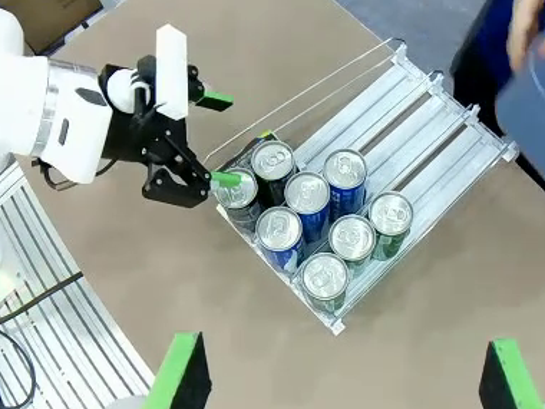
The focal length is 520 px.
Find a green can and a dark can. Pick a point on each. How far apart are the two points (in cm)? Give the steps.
Green can: at (389, 210), depth ≈ 58.0 cm
Dark can: at (344, 167), depth ≈ 59.7 cm
Offset in the image plane ≈ 7.0 cm
Depth offset = 59.7 - 58.0 = 1.7 cm
Total distance = sqrt(offset in the image plane^2 + depth offset^2) = sqrt(7.0^2 + 1.7^2) = 7.2 cm
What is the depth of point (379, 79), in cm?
78.8
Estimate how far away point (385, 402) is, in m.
0.643
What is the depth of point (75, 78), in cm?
37.9
